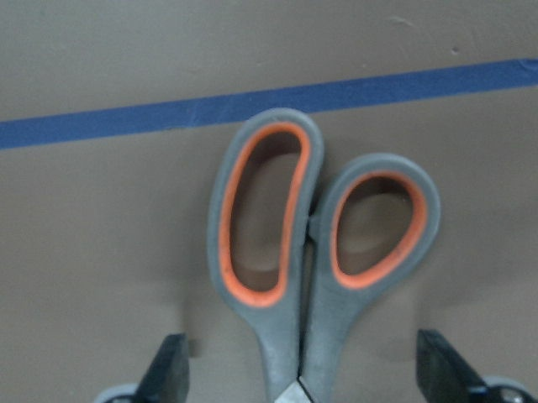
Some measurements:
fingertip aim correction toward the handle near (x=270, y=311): Left by 1 cm, up by 2 cm.
